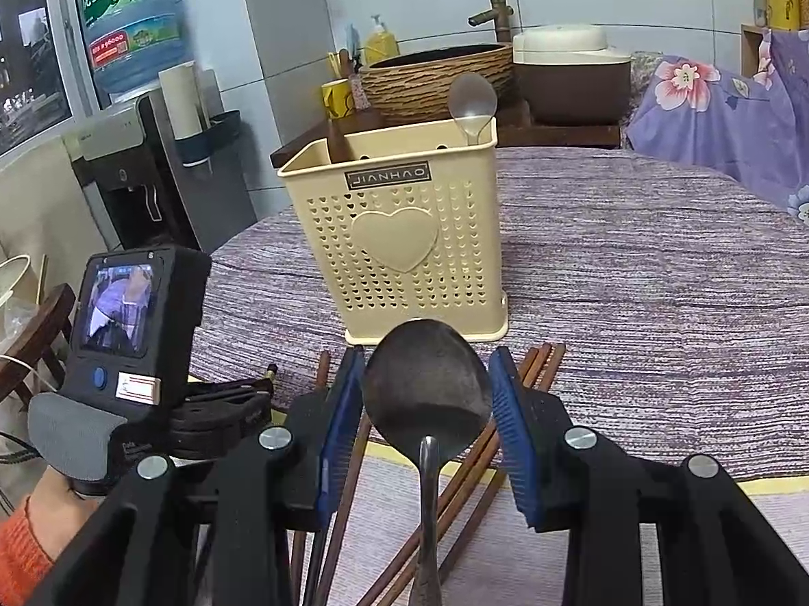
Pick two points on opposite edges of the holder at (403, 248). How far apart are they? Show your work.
Actual size ≈ 13.0 cm
Edges: (307, 240), (498, 228)
Apparent size = sqrt((498 - 307)^2 + (240 - 228)^2) = 191 px
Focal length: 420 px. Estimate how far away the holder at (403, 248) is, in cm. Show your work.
Depth = focal length * actual size / apparent size = 420 * 13.0 / 191 = 28.6 cm
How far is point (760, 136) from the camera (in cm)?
60.9
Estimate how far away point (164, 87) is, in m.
0.74
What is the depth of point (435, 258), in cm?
28.1
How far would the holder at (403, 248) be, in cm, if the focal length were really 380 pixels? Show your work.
Depth = focal length * actual size / apparent size = 380 * 13.0 / 191 = 25.9 cm
